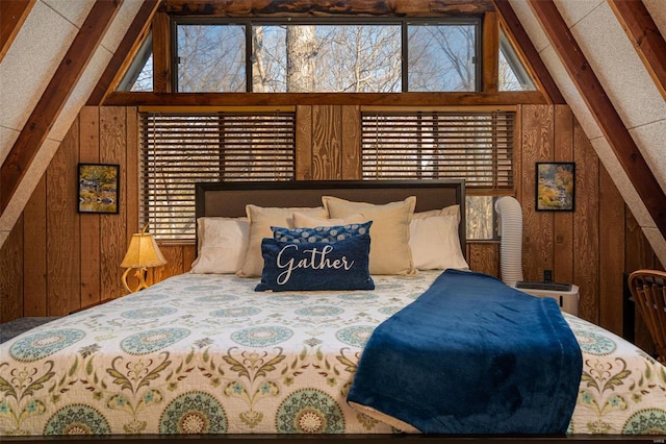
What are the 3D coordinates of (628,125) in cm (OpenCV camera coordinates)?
(179, -59, 263)

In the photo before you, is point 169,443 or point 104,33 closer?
point 169,443

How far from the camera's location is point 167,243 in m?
3.20

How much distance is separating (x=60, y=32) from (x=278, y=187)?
1531mm

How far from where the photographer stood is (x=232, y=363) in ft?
3.76

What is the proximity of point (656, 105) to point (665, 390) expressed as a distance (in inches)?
72.7

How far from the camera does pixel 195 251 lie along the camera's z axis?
3.16 m

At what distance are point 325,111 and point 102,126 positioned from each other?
1.63 meters

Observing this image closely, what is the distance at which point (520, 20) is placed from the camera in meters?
2.99

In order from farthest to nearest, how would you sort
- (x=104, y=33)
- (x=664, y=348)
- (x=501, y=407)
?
(x=104, y=33)
(x=664, y=348)
(x=501, y=407)

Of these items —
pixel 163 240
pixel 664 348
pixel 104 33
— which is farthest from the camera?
pixel 163 240

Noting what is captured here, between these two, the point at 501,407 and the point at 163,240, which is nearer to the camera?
the point at 501,407

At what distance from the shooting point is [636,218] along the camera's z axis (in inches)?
120

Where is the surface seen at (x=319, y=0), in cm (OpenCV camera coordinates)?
(-10, -165, 324)

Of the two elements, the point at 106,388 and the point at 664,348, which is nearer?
the point at 106,388

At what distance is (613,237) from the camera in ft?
10.2

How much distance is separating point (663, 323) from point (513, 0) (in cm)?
221

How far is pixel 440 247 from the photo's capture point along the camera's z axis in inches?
106

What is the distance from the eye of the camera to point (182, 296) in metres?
1.85

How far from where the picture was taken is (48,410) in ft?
3.65

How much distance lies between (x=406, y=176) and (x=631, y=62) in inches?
58.9

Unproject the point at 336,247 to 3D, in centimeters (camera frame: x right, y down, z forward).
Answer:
(2, 12, 208)

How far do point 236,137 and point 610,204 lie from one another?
2.76 m
